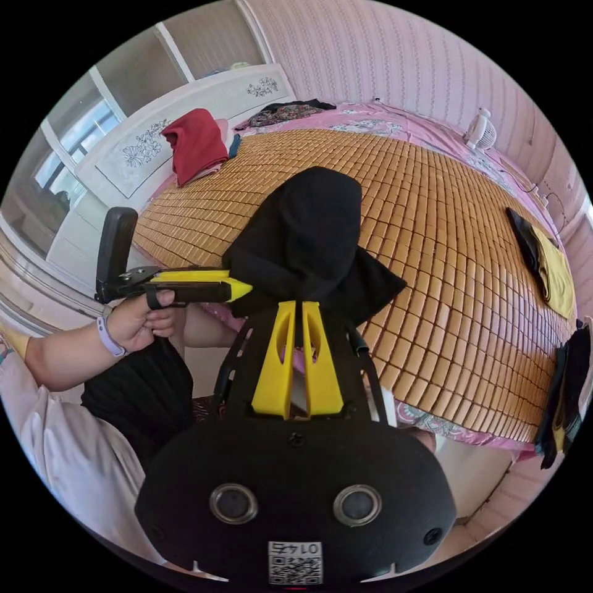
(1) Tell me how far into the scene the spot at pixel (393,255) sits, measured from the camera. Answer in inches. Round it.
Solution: Looks like 12 in.
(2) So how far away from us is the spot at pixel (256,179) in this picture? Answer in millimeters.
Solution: It's about 503 mm away.
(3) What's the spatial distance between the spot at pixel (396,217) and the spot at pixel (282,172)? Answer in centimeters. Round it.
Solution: My estimate is 41 cm.
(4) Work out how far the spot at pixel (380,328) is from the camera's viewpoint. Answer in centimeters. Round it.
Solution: It's 26 cm away.
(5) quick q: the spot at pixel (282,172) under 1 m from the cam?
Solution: Yes.
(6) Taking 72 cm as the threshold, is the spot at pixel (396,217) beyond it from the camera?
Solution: No.
